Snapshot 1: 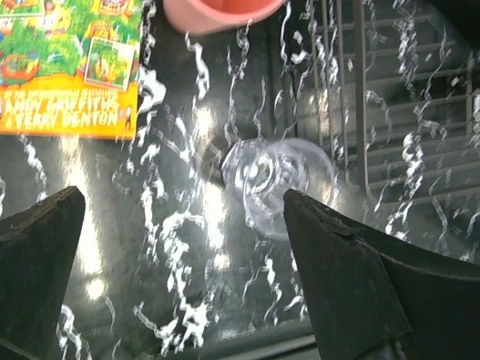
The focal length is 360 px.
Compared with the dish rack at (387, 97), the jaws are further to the left in the image.
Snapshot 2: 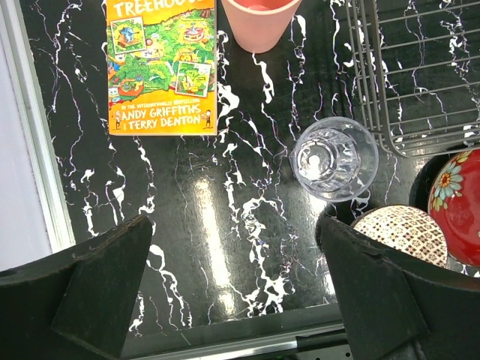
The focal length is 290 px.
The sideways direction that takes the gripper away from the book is right.
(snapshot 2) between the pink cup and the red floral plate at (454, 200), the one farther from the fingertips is the red floral plate.
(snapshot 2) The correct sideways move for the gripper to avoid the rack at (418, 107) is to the left.
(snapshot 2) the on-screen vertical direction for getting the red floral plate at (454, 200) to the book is up
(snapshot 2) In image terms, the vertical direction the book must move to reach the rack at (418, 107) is down.
